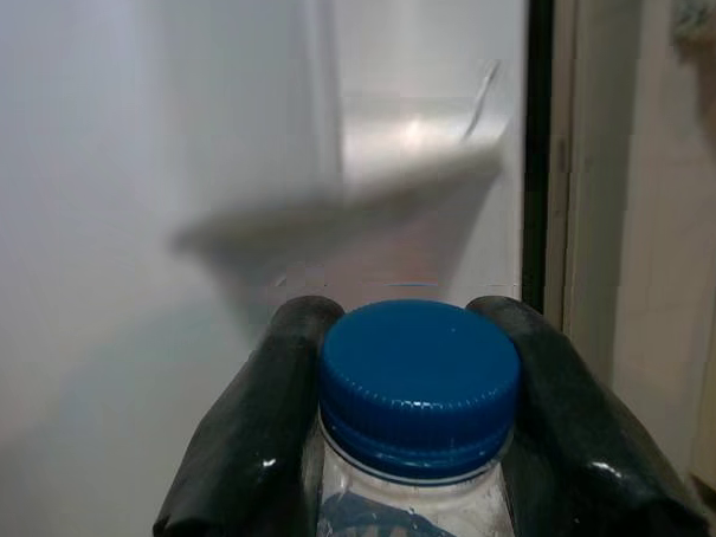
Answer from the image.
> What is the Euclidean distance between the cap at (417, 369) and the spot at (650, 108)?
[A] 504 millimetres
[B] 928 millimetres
[B] 928 millimetres
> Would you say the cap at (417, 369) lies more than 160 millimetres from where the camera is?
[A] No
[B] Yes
[A] No
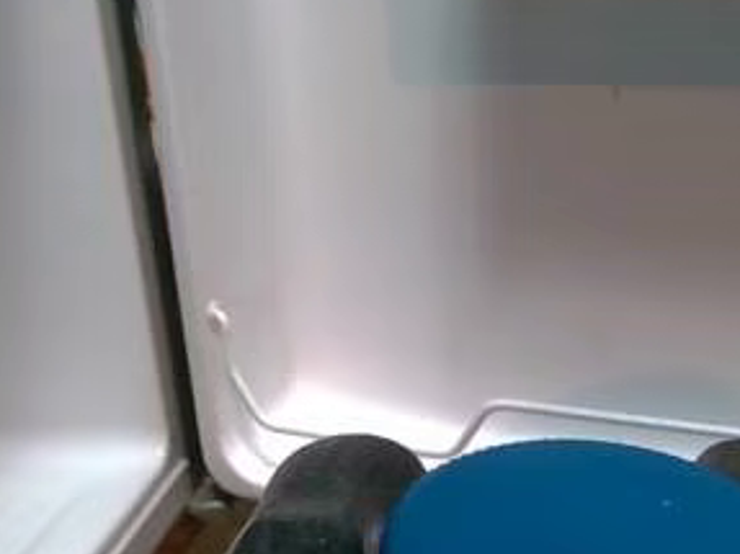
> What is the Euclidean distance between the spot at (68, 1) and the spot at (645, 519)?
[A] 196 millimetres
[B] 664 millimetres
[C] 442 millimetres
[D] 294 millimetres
[C] 442 millimetres
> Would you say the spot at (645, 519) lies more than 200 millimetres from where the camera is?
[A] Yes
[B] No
[B] No
